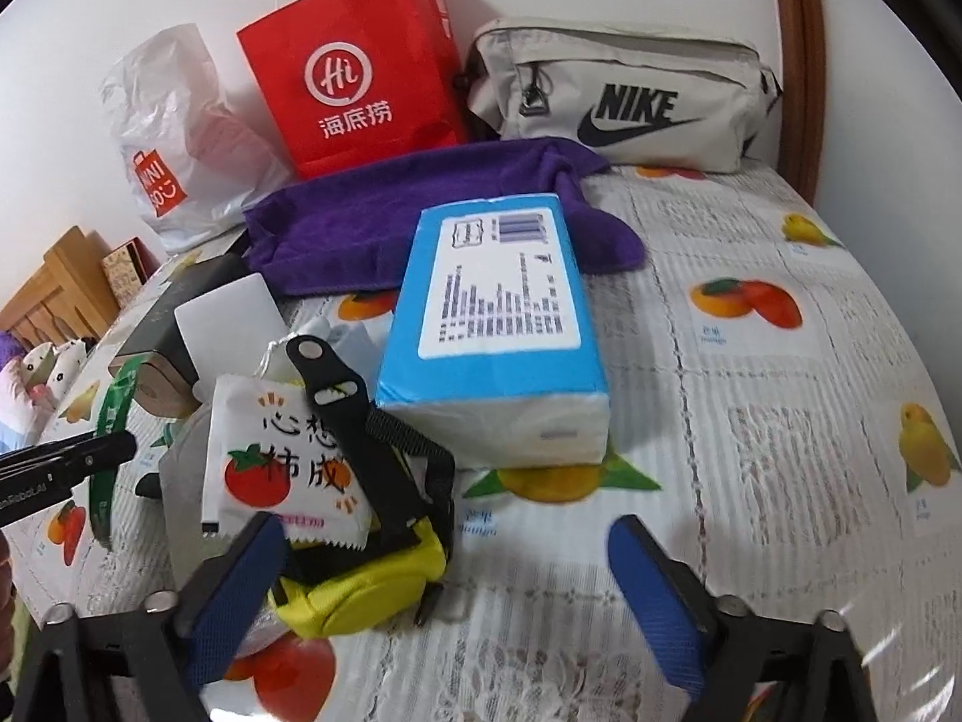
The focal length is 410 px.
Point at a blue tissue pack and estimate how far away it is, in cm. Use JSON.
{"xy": [492, 365], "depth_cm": 15.1}
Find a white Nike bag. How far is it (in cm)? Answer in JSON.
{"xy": [644, 96], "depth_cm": 29.9}
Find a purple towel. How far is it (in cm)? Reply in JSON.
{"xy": [339, 232], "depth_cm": 37.6}
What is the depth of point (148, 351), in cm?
22.3
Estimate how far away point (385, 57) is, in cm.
33.0
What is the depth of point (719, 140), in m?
0.307
